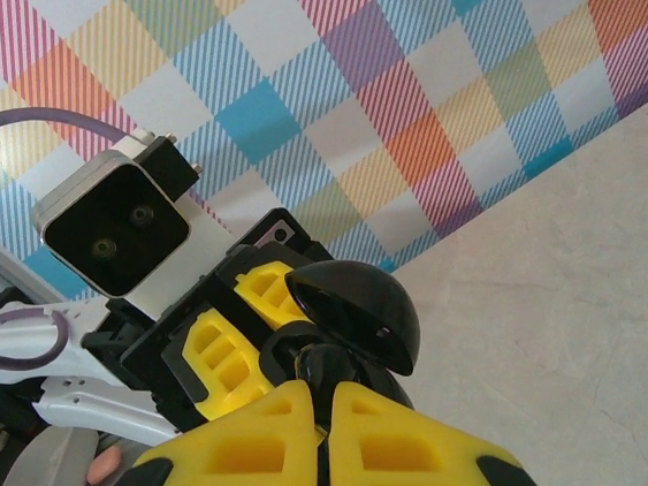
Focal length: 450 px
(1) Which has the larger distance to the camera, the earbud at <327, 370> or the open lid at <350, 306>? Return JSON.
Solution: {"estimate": "open lid"}
